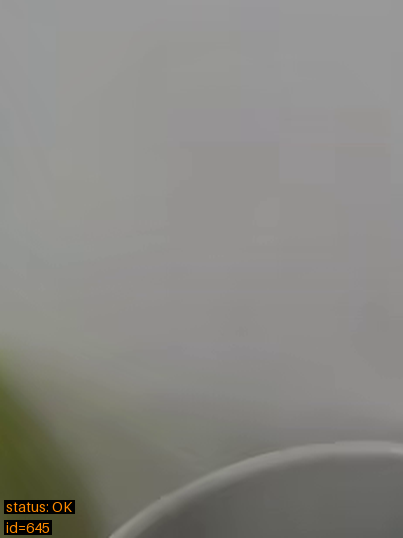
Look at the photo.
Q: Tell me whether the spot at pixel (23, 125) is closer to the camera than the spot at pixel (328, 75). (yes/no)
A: no
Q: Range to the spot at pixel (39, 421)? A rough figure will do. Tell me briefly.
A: 337 mm from the camera.
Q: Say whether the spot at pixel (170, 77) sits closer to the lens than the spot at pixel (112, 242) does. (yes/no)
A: yes
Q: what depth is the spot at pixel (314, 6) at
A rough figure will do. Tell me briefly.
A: 171 mm.
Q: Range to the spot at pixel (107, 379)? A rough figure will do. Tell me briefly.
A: Somewhere near 295 mm.
